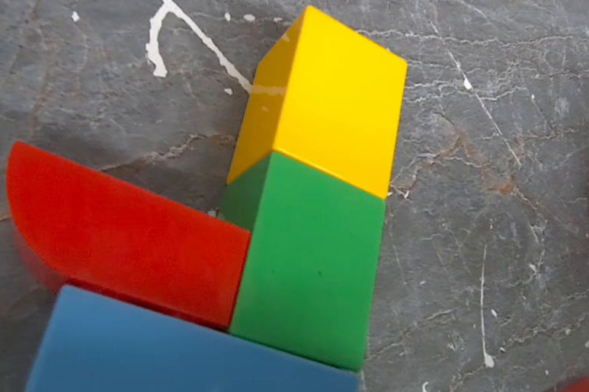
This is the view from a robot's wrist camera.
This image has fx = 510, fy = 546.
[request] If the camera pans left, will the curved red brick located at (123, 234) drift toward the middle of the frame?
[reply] yes
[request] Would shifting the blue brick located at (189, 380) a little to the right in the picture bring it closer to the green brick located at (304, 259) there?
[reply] yes
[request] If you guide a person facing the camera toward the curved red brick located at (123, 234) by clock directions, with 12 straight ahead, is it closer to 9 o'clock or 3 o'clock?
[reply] 3 o'clock
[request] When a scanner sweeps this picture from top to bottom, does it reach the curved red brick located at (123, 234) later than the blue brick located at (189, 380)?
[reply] no
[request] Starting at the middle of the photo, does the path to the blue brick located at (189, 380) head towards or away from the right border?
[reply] away from
